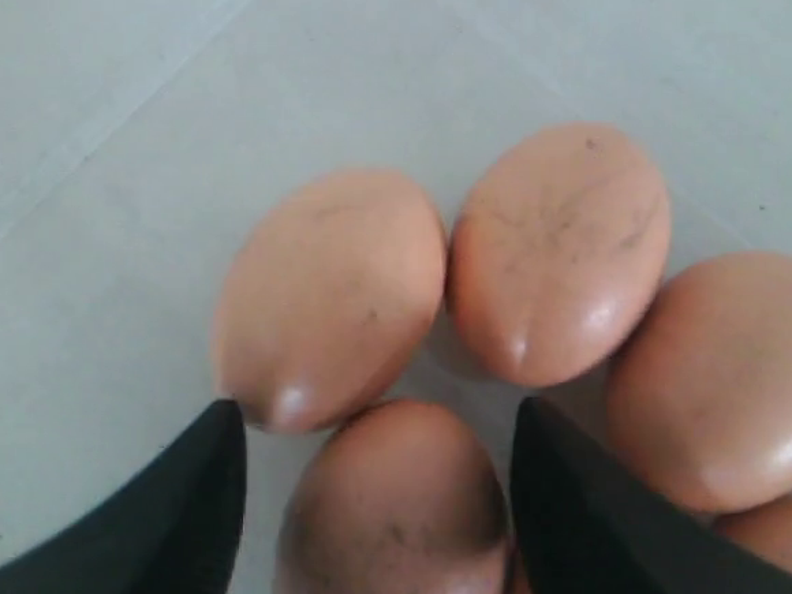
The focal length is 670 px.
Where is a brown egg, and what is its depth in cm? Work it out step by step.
Location: (561, 236)
Edges: (467, 343), (650, 161)
Apparent size = √((650 − 467)² + (343 − 161)²) = 258 px
Real size ≈ 5.1 cm
Depth = focal length × real size ÷ apparent size = 670 × 5.1 ÷ 258 = 13.2 cm
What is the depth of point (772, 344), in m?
0.12
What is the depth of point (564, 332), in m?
0.12
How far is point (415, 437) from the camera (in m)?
0.11
